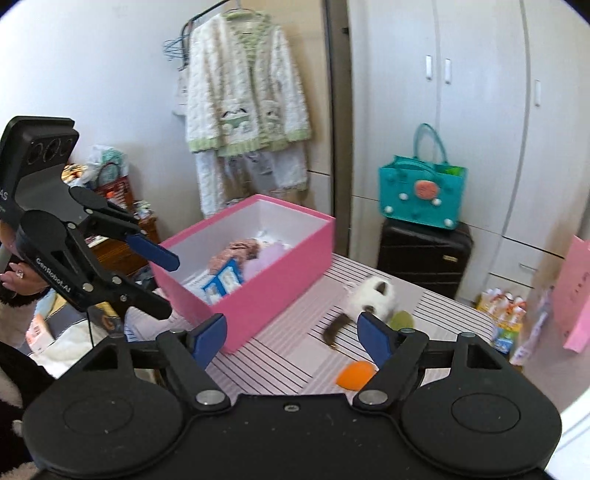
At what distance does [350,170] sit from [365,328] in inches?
51.62

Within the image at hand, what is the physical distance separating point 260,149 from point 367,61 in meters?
0.59

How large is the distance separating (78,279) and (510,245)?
1.27 metres

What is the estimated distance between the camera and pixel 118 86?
1033mm

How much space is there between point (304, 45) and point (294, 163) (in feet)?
2.04

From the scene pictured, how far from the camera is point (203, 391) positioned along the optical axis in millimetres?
58

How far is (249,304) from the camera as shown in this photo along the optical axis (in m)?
0.38

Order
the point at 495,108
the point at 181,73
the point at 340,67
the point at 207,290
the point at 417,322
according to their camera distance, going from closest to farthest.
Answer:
the point at 417,322
the point at 207,290
the point at 495,108
the point at 340,67
the point at 181,73

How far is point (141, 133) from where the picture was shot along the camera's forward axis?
1.27m

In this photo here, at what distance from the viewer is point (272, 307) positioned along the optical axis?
43.3 cm

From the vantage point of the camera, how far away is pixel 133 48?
97.1 centimetres

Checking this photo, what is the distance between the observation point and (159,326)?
0.44 m

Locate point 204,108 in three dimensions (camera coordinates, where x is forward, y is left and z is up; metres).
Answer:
(0.891, 0.326, 0.561)

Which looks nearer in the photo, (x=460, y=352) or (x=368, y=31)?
(x=460, y=352)

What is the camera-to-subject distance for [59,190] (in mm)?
174

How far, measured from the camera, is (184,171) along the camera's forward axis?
1.57 meters

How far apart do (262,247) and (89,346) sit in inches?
25.27

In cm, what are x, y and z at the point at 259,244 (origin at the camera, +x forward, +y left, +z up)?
(59.1, 6.8, 2.7)

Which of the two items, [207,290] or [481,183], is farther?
[481,183]

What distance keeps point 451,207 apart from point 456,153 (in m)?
0.23

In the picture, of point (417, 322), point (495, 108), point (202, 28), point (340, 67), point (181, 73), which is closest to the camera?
point (417, 322)

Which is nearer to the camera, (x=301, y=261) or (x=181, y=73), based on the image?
(x=301, y=261)

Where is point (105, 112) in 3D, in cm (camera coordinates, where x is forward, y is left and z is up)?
(105.2, 97.7, 75.9)
